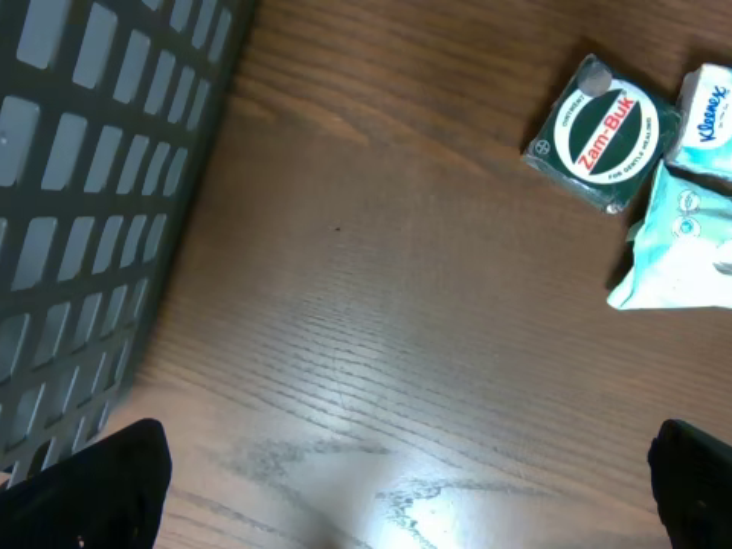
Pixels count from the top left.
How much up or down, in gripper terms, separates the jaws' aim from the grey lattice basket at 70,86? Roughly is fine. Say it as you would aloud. Up by six centimetres.
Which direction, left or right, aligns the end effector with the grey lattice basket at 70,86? Left.
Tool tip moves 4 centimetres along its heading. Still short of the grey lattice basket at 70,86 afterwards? Yes.
